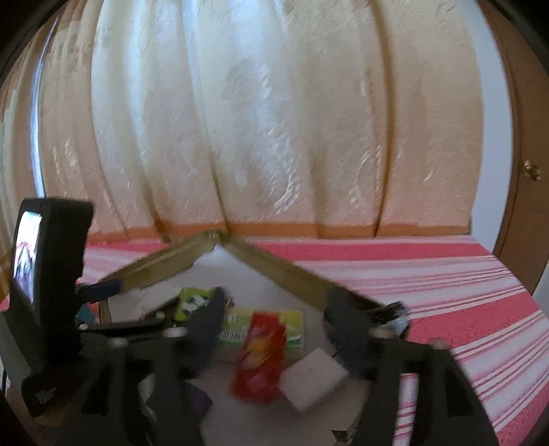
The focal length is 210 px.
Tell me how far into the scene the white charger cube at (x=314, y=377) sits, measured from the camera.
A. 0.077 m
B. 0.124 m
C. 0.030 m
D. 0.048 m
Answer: B.
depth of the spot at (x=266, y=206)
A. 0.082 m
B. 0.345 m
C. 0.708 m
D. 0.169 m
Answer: B.
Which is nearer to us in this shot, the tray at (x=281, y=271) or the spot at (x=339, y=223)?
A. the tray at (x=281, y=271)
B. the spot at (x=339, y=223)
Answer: A.
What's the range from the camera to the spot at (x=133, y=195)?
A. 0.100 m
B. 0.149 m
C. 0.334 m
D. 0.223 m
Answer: C.
